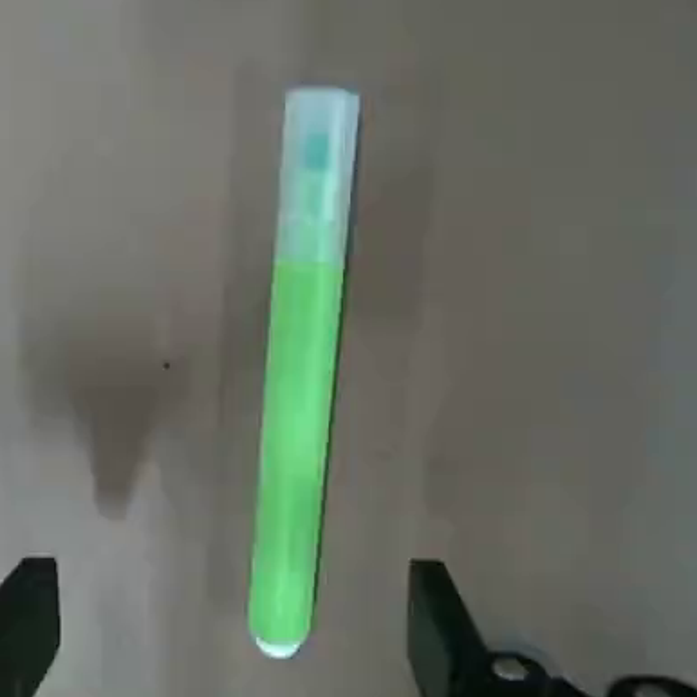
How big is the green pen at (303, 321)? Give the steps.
True span ≈ 12.8 cm
Edge pixels: (274, 656), (324, 90)
Span in the image = √((324 − 274)² + (656 − 90)²) = 568 px
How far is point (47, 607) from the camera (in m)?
0.138
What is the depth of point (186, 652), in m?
0.183
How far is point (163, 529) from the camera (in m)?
0.174
